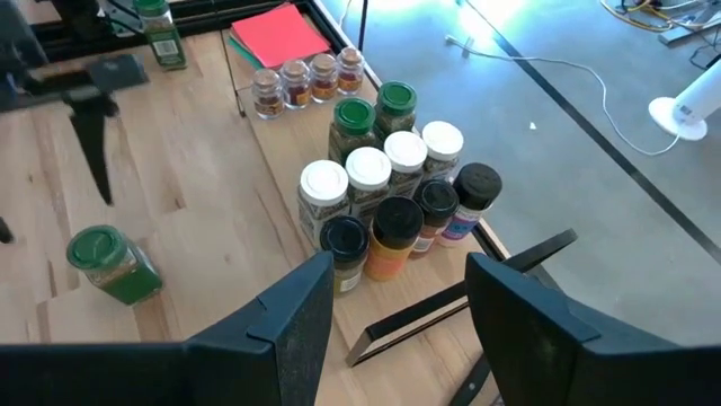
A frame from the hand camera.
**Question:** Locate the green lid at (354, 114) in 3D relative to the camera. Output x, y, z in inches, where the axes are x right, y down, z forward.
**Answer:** (-0.5, -3.7, 15.2)

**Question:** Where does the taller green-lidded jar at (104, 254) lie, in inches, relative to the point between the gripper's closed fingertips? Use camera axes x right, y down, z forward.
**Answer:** (-9.7, 1.0, 8.5)

